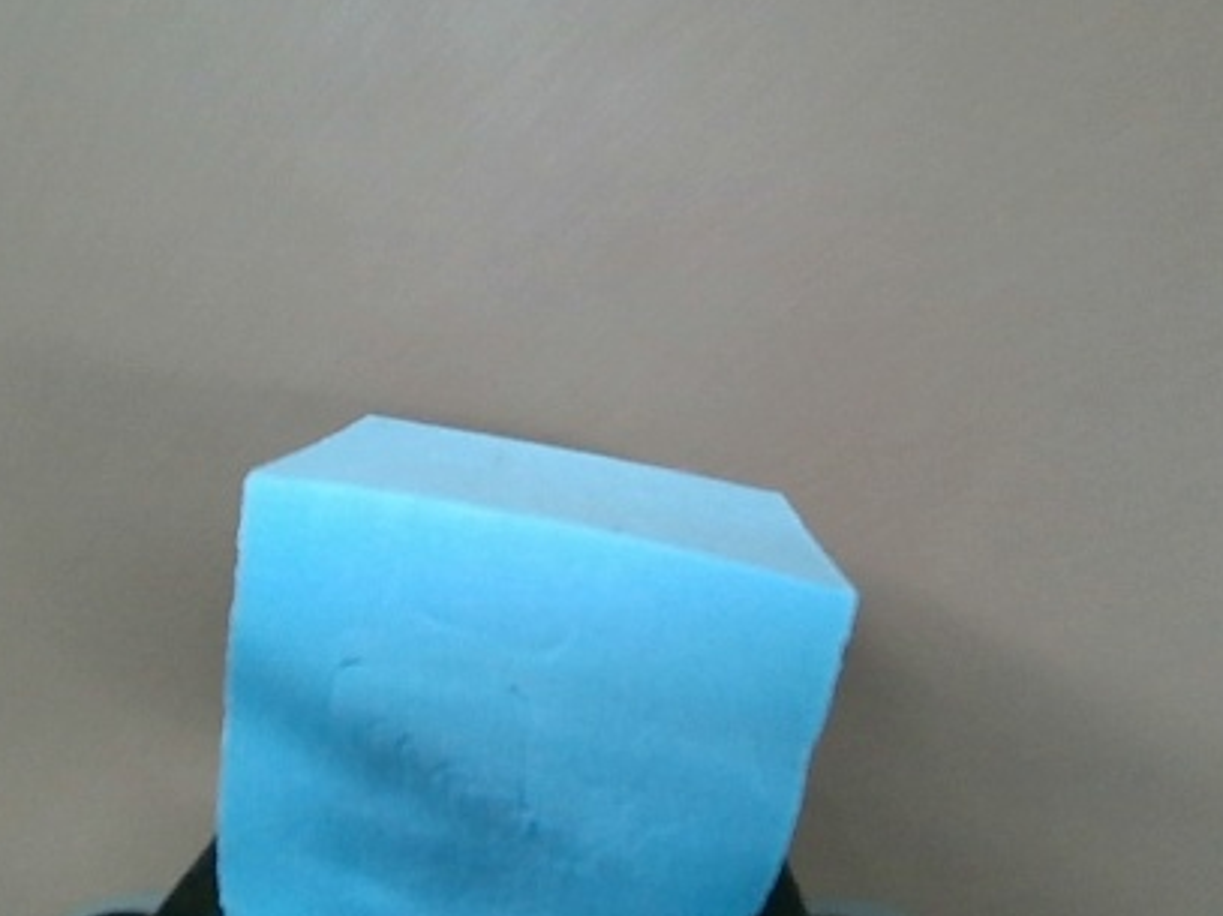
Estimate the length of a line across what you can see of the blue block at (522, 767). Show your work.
Real size ≈ 6.0 cm
Endpoints: (226, 706), (791, 824)
Size in pixels = √((791 − 226)² + (824 − 706)²) = 577 px
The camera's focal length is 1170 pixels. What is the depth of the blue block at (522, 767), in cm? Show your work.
Depth = focal length × real size ÷ size in pixels = 1170 × 6.0 ÷ 577 = 12.2 cm
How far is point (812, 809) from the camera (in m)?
0.200
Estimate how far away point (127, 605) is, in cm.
20.1
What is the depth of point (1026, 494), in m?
0.197
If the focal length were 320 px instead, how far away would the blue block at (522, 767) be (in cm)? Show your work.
Depth = focal length × real size ÷ size in pixels = 320 × 6.0 ÷ 577 = 3.3 cm
